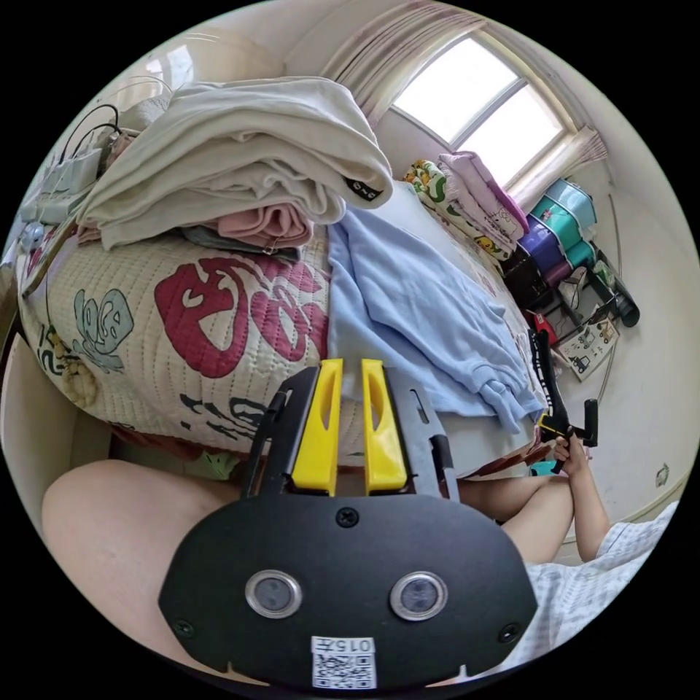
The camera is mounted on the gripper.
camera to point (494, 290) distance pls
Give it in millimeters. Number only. 859
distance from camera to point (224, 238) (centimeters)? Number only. 17.5
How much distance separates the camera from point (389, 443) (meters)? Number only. 0.074
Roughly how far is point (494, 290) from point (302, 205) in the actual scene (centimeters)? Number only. 106.9
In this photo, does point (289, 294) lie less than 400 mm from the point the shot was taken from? yes
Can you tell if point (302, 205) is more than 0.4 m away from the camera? no
